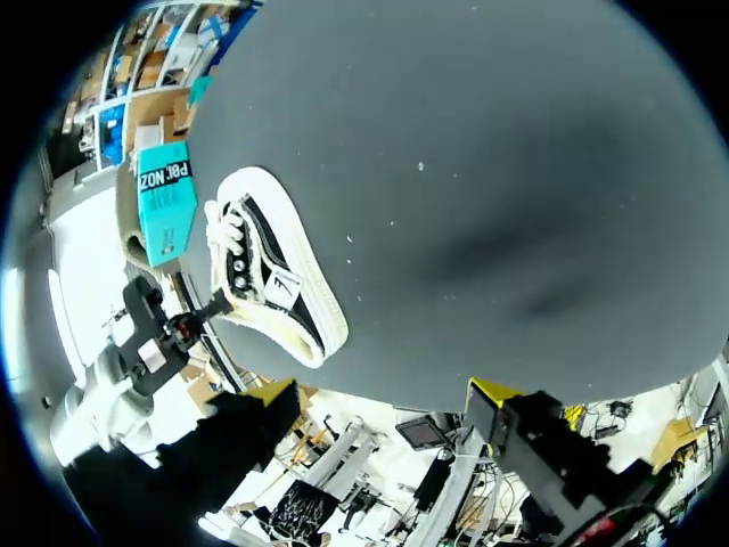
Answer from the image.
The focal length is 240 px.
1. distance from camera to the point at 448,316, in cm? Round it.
20 centimetres.
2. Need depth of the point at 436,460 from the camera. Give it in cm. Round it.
115 centimetres.
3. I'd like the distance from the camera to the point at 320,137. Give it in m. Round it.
0.19 metres.
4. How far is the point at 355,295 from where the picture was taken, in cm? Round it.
25 centimetres.
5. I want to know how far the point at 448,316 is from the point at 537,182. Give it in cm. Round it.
13 centimetres.
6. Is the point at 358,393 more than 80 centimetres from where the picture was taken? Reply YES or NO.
NO.
